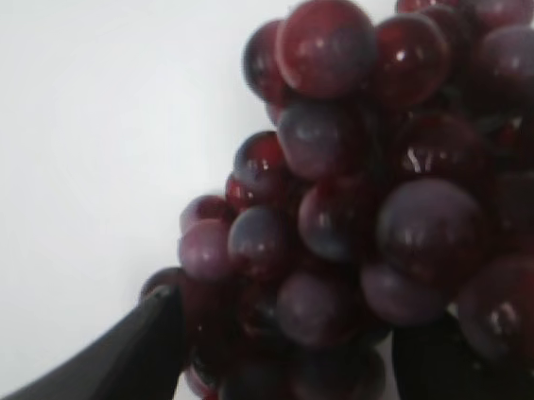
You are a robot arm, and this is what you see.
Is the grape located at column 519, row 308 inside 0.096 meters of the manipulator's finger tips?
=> yes
